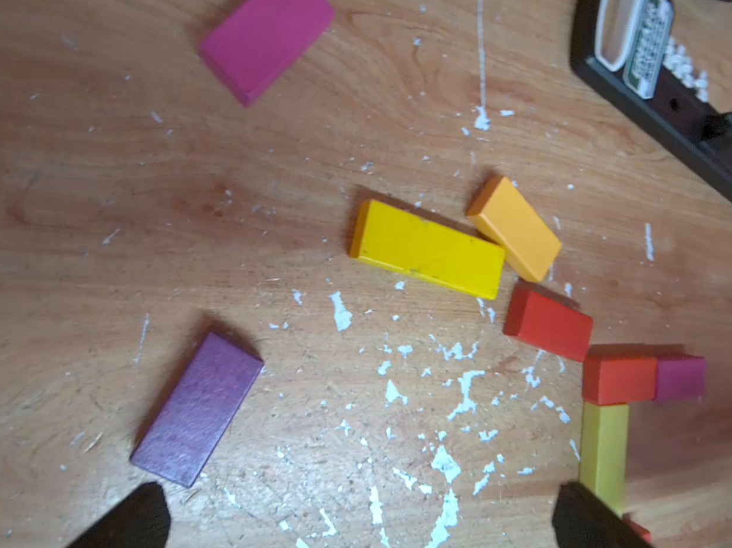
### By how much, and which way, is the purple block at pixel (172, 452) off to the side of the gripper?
Left by 7.8 cm.

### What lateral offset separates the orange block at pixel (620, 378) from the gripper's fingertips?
Right by 18.1 cm.

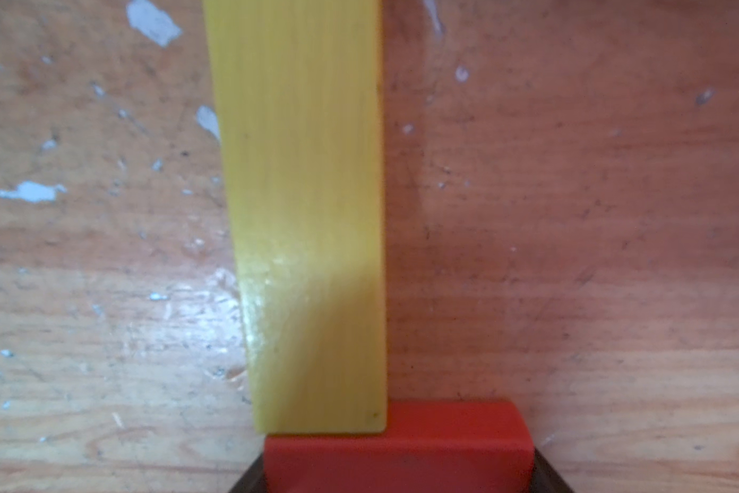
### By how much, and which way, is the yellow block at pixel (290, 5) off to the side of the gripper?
Left by 1.8 cm.

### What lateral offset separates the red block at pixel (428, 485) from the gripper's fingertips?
Right by 0.6 cm.

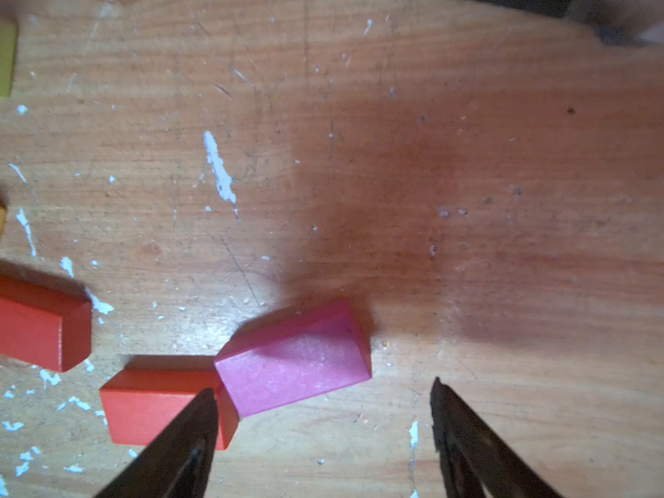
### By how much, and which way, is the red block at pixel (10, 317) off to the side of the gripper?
Left by 14.3 cm.

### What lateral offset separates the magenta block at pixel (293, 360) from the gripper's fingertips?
Left by 1.4 cm.

